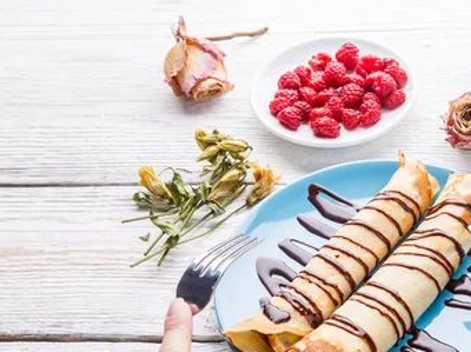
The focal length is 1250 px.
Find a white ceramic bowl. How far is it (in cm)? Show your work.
Position in the image: (301, 58)
Edges: (250, 90), (416, 94)
Size in pixels = sqrt((416 - 250)^2 + (94 - 90)^2) = 166 px
Actual size ≈ 12.6 cm
Distance = focal length * actual size / size in pixels = 1250 * 12.6 / 166 = 94.9 cm
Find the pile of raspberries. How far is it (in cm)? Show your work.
Position in the image: (339, 91)
Edges: (270, 106), (406, 77)
Size in pixels = sqrt((406 - 270)^2 + (106 - 77)^2) = 139 px
Actual size ≈ 10.4 cm
Distance = focal length * actual size / size in pixels = 1250 * 10.4 / 139 = 93.5 cm
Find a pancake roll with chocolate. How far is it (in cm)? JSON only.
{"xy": [398, 286], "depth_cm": 78.9}
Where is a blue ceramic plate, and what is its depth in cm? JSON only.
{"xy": [453, 326], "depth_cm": 78.9}
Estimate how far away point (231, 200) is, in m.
0.88
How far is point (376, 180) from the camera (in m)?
0.88
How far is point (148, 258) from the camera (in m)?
0.84
